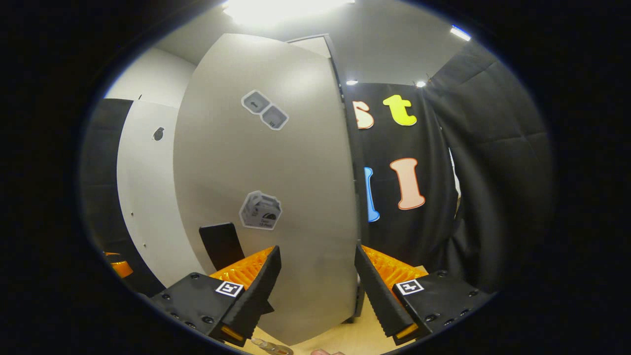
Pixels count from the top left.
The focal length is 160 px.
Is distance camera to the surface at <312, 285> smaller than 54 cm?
yes
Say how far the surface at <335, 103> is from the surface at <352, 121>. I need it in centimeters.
4.9 cm
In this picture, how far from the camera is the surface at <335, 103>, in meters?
0.242 m
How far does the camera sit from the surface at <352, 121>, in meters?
0.243 m
